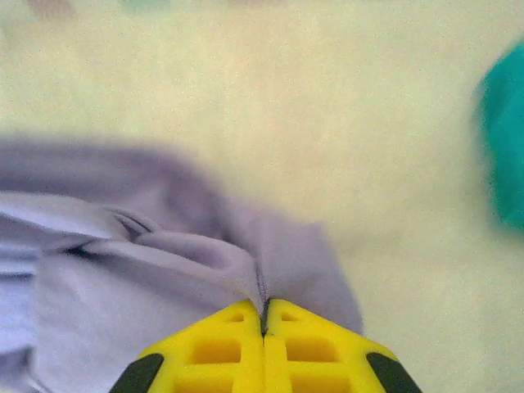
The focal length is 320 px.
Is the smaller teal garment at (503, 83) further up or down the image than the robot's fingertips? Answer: up
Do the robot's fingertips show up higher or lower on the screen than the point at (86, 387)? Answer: higher
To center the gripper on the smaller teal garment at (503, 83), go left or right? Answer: right
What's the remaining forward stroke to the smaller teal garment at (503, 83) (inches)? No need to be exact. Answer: 8 in
